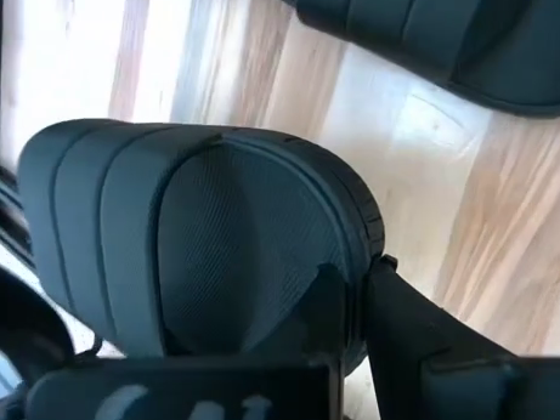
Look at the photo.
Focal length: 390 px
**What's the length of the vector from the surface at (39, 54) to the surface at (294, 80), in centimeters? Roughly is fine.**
About 31 cm apart.

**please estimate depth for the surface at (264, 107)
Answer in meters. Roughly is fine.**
About 0.27 m.

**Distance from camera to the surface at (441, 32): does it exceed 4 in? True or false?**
true

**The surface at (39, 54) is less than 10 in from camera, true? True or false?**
false

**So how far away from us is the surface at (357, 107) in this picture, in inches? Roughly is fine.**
Roughly 9 in from the viewpoint.

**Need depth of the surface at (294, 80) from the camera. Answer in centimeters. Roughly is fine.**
Close to 25 cm.

